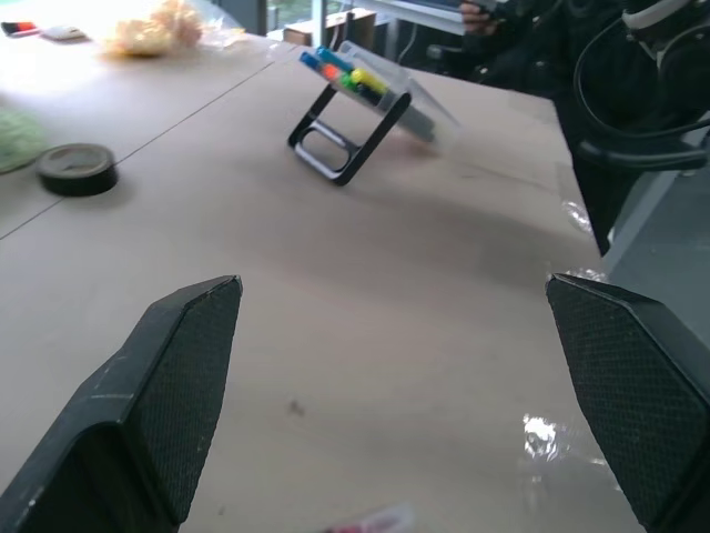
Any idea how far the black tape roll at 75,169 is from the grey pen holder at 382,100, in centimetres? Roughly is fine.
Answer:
22
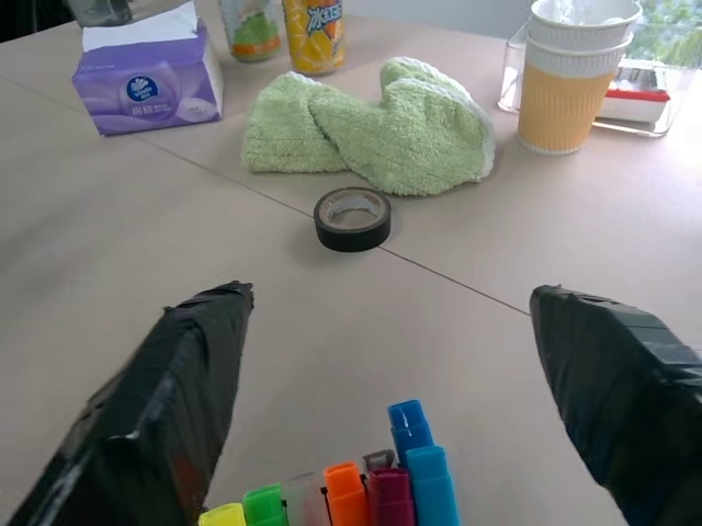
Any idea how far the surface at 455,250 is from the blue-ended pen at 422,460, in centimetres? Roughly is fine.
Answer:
17
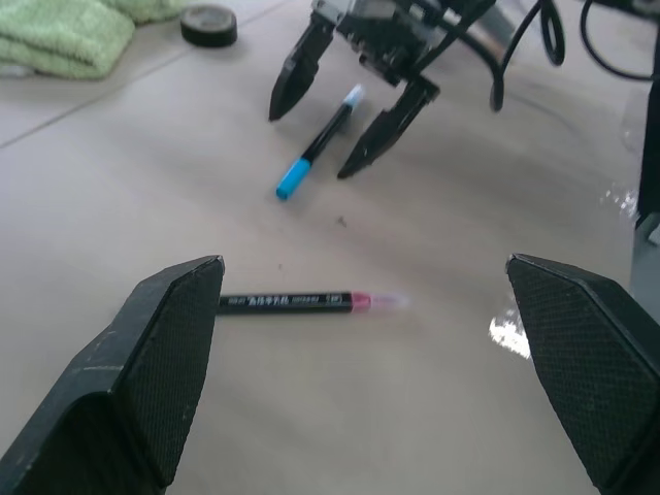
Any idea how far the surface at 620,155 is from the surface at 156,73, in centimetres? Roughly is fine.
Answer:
39
